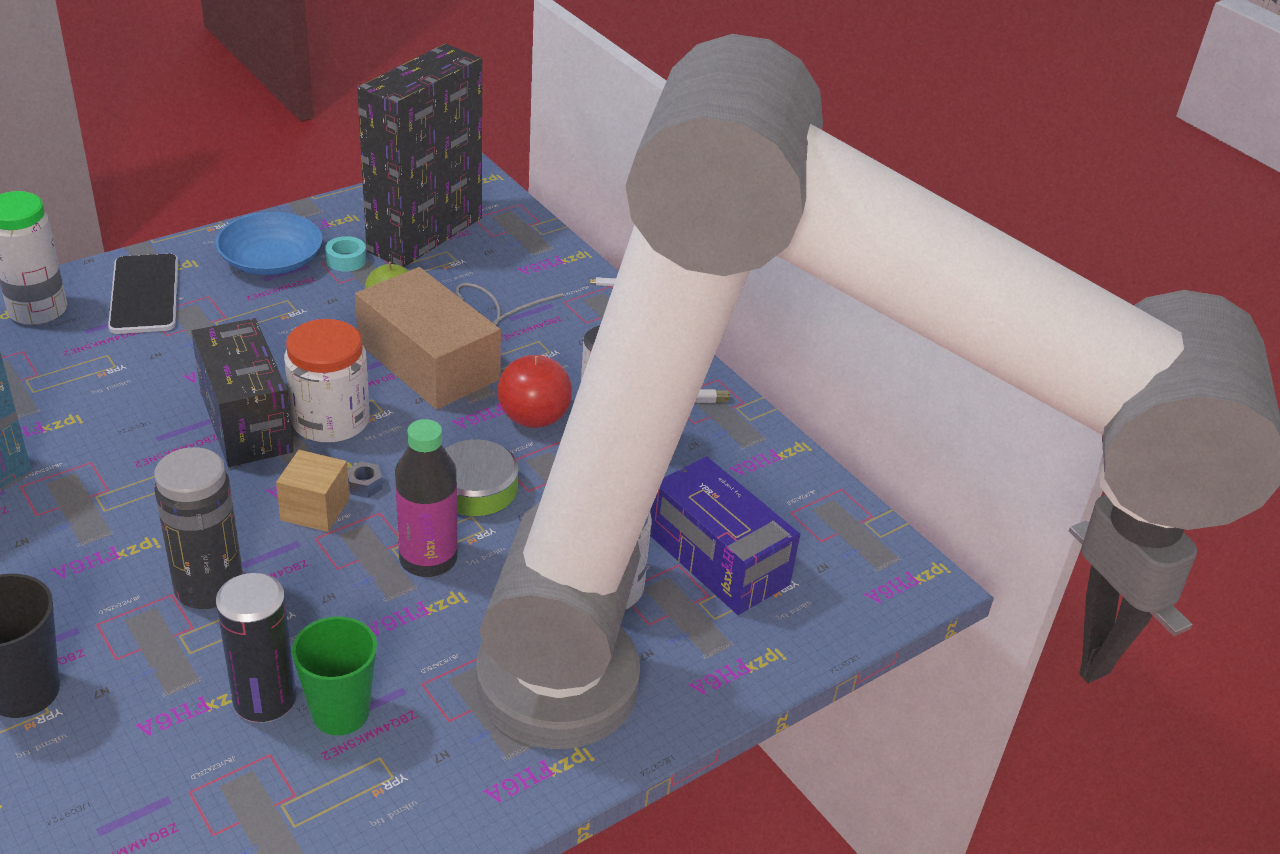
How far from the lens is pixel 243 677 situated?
118.7 cm

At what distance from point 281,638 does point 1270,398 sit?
76.0 centimetres

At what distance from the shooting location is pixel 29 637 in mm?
1153

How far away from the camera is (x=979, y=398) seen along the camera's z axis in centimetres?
145.9

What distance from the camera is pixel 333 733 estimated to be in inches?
48.09

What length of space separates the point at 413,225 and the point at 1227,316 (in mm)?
1041

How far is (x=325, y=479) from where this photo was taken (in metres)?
1.390

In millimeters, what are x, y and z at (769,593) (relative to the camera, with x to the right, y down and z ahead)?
(123, 158, 1378)

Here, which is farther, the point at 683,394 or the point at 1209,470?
the point at 683,394

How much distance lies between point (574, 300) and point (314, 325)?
36.2 cm

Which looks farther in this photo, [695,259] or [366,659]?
[366,659]

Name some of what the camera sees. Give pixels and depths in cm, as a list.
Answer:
- can [257,646]: 116.3 cm
- jar [327,380]: 144.6 cm

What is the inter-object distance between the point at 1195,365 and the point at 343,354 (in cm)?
84.2

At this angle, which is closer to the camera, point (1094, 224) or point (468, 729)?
point (468, 729)

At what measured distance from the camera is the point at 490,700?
4.019 feet

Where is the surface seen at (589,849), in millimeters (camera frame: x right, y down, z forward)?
(-67, 560, 1924)

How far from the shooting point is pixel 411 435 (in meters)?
1.283

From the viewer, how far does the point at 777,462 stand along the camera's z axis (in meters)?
1.534
